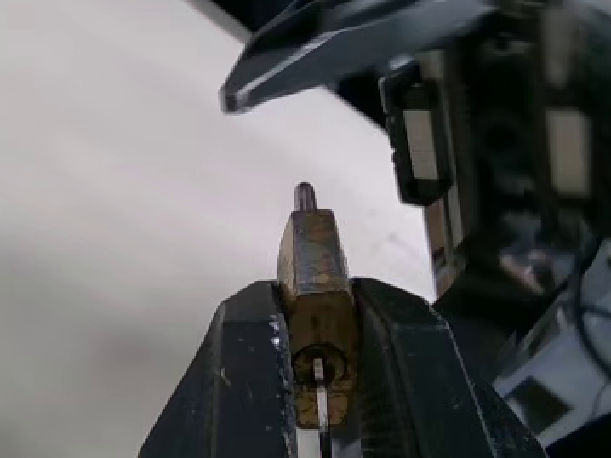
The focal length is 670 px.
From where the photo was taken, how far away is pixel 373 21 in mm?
132

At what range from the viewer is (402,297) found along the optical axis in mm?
91

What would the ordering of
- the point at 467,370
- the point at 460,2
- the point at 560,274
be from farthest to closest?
the point at 560,274, the point at 460,2, the point at 467,370

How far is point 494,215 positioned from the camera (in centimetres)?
17.4

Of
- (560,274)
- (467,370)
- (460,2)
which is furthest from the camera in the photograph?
(560,274)

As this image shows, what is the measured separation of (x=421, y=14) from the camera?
0.446 ft

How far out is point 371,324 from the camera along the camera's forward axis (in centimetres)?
8.5

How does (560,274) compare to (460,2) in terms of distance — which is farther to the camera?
(560,274)

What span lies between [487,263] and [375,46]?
66 mm

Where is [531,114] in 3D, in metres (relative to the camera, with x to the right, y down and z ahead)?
(0.050, -0.025, 0.154)

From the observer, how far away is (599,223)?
163 millimetres

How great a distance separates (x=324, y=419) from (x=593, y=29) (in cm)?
10.2

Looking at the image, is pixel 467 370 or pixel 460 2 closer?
pixel 467 370

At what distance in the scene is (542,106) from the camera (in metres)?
0.148

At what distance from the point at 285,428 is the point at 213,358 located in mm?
13

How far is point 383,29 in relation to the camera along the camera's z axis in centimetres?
13.4

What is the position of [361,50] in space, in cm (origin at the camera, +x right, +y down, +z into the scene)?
(1.1, -3.6, 13.7)

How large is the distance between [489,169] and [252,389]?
11.7 centimetres

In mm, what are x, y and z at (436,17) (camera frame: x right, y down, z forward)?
(26, -43, 138)

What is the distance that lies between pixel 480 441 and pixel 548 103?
0.101m

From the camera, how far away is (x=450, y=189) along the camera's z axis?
0.173m
